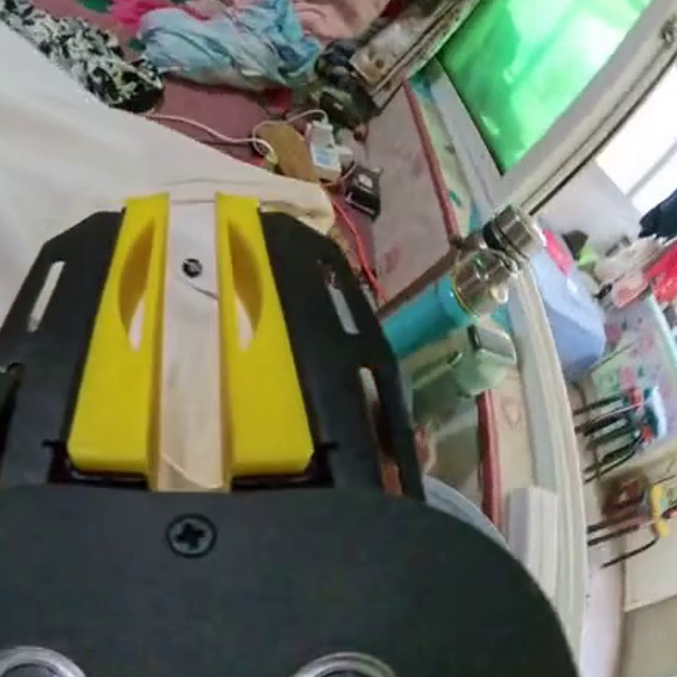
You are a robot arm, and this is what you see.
Input: How far does the point at (x=30, y=0) lie from the point of view of this shot?
Output: Approximately 82.9 cm
Input: Quick one: depth of the point at (x=14, y=6)?
Output: Approximately 77.1 cm
Input: Need depth of the point at (x=502, y=463) from the camera.
Output: Approximately 71.4 cm
Input: How much farther than the point at (x=211, y=37) is the point at (x=352, y=0) from the camera?
Output: Approximately 19.3 cm
